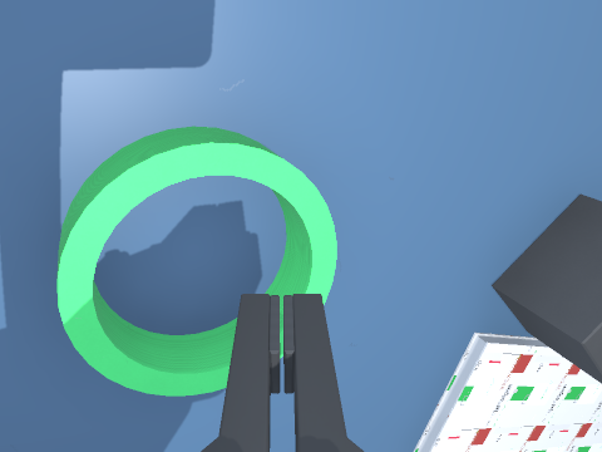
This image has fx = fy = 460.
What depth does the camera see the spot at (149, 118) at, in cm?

14.9 cm

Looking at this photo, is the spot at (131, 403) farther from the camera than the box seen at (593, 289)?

nope

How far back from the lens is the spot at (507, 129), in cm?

21.9 cm

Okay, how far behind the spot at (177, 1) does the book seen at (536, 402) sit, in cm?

16.9 cm

